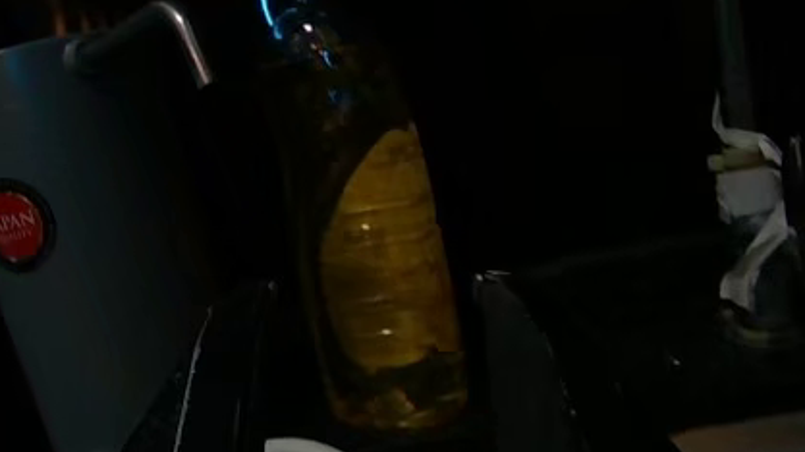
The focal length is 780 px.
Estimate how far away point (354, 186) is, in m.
0.428
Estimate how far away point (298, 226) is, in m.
0.435
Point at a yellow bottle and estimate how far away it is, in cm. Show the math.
Pixel: (373, 265)
Edges: (327, 18), (403, 430)
Apparent size = sqrt((403 - 327)^2 + (430 - 18)^2) = 419 px
Actual size: about 22.8 cm
Distance from the camera = focal length * actual size / apparent size = 780 * 22.8 / 419 = 42.4 cm
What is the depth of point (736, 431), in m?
0.380
